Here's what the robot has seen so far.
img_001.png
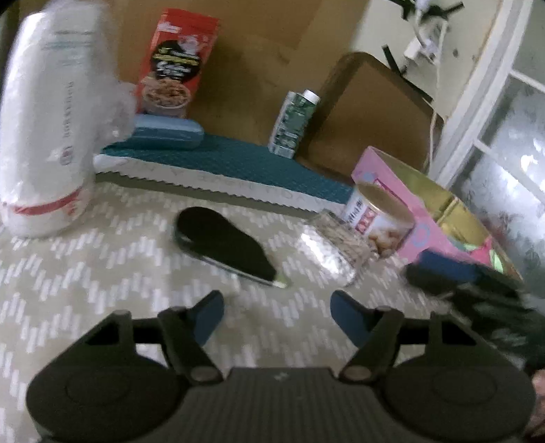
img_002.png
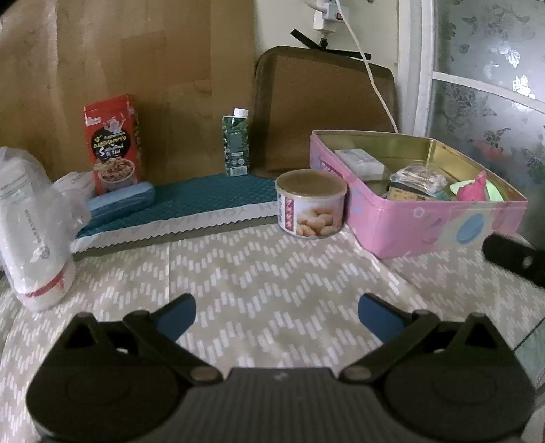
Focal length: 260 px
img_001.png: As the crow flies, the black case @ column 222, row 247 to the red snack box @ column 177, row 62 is 26.9 centimeters.
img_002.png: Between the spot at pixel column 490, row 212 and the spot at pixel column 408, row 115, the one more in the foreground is the spot at pixel column 490, row 212.
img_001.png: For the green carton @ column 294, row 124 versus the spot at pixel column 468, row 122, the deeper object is the spot at pixel column 468, row 122.
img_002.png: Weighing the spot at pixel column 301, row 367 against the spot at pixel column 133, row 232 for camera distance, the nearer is the spot at pixel column 301, row 367.
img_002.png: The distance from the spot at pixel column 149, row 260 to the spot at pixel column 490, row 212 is 42.5 centimeters.
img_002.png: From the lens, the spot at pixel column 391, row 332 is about 9.6 centimeters away.
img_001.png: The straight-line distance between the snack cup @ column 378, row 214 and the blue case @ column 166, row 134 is 26.6 centimeters.
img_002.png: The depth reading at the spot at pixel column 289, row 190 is 28.6 centimeters.
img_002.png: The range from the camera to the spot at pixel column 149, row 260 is 26.8 centimeters.
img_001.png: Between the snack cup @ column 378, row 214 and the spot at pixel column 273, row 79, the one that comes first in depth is the snack cup @ column 378, row 214.
